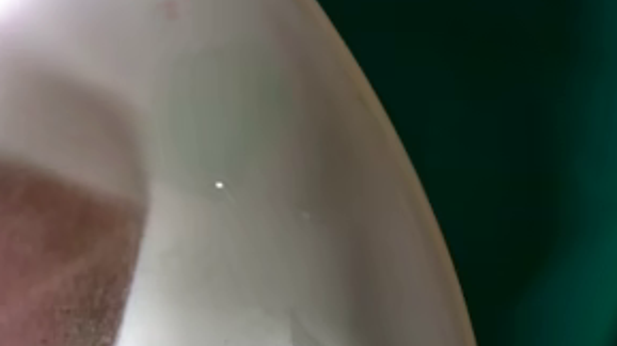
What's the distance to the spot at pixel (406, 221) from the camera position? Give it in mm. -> 84
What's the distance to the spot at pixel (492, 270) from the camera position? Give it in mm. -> 84
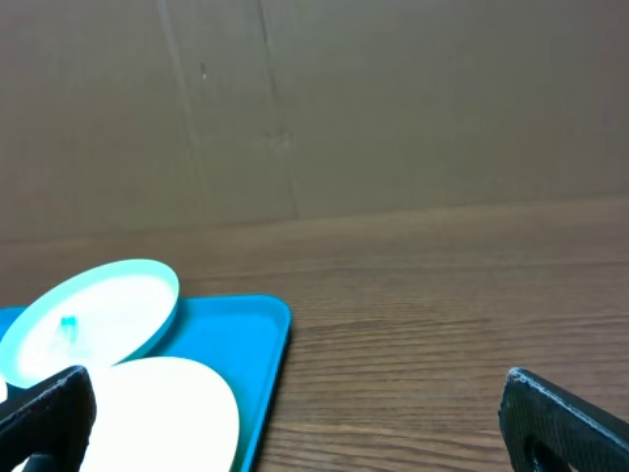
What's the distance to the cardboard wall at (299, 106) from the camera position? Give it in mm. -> 588
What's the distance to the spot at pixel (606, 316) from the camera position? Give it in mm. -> 367
